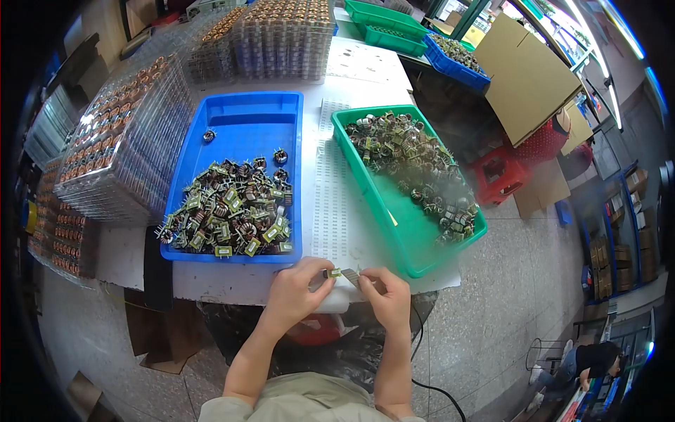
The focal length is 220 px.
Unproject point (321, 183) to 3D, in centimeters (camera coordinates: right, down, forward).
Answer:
(-4.7, -6.6, 42.6)

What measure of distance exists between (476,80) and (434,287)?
1.024m

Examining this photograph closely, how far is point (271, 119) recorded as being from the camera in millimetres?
456

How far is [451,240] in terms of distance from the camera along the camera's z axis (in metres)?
0.430

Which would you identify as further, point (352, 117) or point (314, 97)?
point (314, 97)

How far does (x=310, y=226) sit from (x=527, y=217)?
7.651ft

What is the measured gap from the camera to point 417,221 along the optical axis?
1.465 ft

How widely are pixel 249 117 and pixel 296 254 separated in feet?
1.184

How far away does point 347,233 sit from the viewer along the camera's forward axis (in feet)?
1.328

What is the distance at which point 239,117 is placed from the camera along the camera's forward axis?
1.464ft

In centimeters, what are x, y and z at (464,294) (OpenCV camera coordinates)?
(80.6, 51.9, 122.6)

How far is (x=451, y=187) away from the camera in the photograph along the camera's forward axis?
42.5cm

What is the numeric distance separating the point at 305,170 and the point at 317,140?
0.088 m

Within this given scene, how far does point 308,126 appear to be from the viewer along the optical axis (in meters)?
0.467

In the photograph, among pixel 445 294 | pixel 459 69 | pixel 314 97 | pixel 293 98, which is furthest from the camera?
pixel 445 294

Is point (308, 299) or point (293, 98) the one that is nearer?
point (308, 299)

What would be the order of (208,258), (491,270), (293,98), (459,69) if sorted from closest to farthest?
1. (208,258)
2. (293,98)
3. (459,69)
4. (491,270)

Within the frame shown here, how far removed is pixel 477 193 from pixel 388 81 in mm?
1348

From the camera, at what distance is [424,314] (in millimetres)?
539

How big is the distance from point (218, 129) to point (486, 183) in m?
1.796

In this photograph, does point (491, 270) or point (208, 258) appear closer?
point (208, 258)

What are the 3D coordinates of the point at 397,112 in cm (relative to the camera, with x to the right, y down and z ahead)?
(13.3, -26.5, 49.1)

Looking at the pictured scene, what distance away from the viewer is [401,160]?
0.452 m
